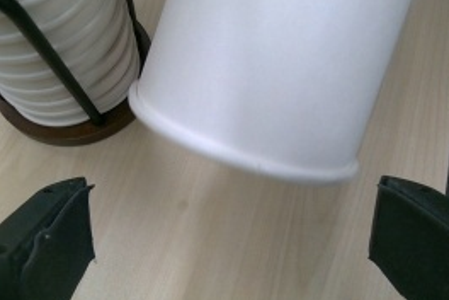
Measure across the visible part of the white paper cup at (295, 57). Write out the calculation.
Physical size ≈ 6.7 cm
Opposite edges: (162, 14), (379, 84)
Apparent size = sqrt((379 - 162)^2 + (84 - 14)^2) = 228 px
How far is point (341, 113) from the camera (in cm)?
10.3
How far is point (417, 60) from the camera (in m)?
0.259
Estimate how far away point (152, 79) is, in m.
0.111
